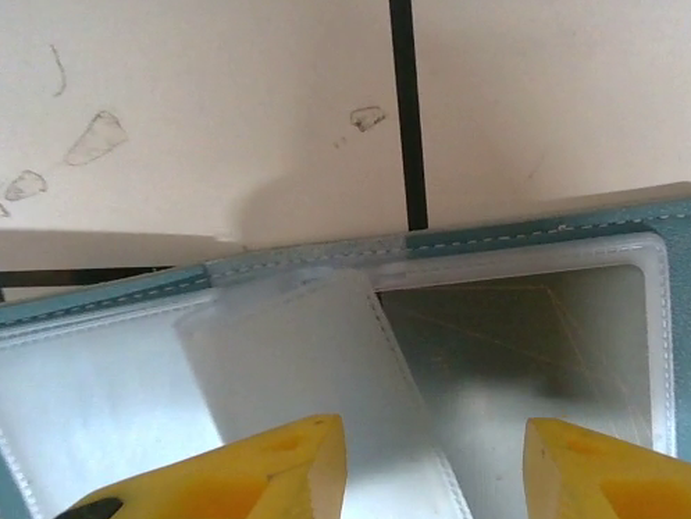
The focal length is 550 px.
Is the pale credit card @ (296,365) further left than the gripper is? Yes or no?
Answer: yes
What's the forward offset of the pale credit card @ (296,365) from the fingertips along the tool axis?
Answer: 19 mm
